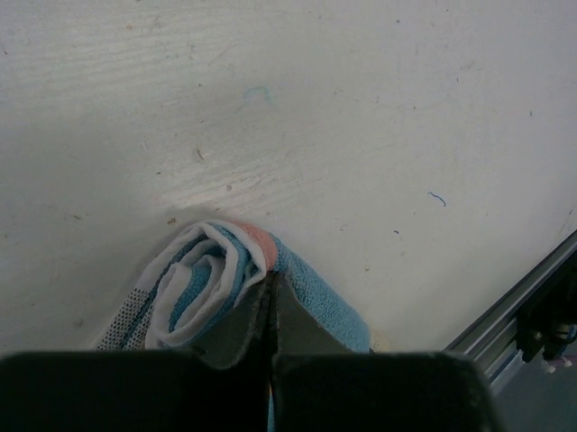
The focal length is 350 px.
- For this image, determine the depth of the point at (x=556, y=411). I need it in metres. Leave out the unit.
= 0.506
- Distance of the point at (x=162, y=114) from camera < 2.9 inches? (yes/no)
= no
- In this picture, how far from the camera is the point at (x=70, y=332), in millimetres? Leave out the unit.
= 129
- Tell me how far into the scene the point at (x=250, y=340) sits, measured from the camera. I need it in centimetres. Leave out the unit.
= 8.0
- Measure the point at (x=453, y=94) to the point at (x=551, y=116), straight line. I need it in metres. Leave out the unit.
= 0.157
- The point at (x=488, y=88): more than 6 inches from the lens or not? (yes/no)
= yes
